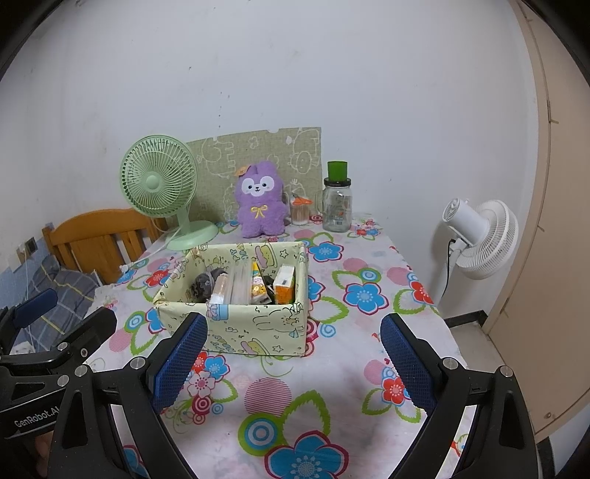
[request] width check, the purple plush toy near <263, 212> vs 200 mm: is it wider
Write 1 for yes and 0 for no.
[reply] 0
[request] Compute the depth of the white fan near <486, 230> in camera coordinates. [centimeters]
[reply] 52.1 cm
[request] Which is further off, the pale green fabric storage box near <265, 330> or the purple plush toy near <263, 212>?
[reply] The purple plush toy
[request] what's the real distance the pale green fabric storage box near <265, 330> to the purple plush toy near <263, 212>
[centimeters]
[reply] 38.9 cm
